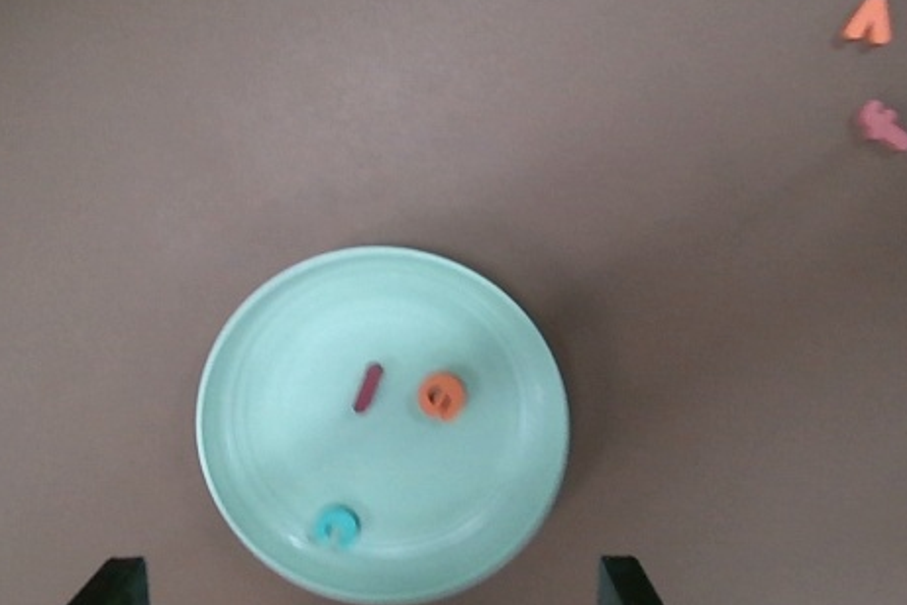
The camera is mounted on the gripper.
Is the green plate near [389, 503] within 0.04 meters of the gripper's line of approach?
no
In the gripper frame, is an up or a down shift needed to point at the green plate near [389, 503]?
down
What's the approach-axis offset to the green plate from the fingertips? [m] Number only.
0.257
